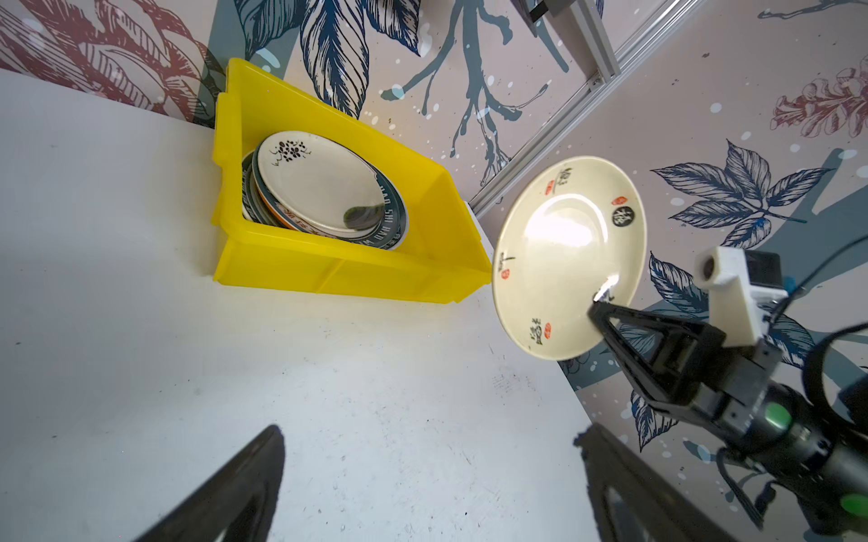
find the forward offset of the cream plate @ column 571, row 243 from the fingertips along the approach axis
roughly 6.9 in
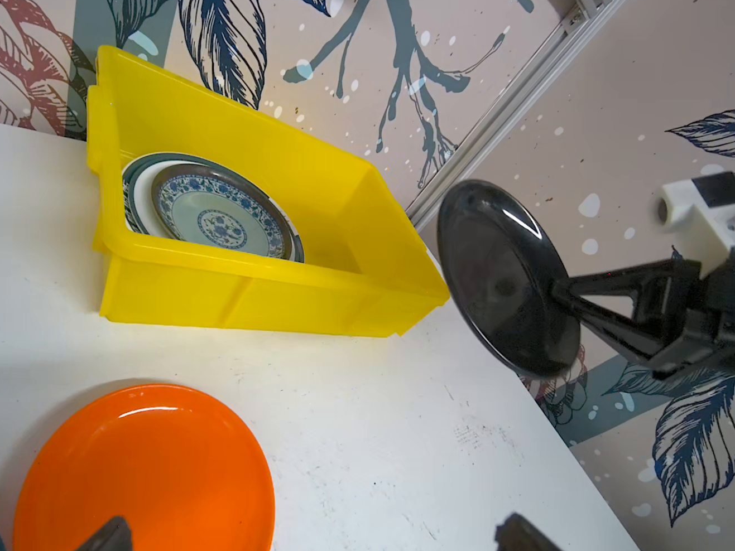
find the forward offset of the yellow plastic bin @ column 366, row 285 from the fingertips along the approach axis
roughly 10.7 in
